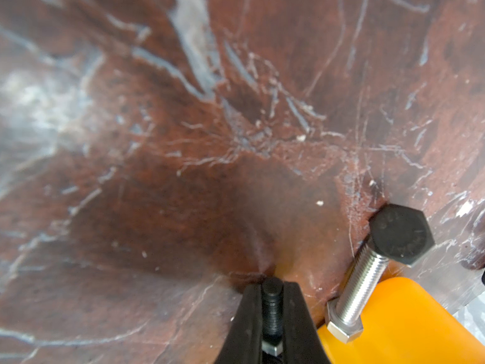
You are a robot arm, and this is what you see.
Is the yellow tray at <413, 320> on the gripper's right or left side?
Right, I think.
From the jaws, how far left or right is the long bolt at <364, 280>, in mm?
From here, 50 millimetres to the right.
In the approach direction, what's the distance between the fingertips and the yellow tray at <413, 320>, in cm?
1.6 centimetres along the approach axis.
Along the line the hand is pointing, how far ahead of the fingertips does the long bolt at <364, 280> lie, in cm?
Still 1.7 centimetres.
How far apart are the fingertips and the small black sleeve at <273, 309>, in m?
About 0.007 metres.
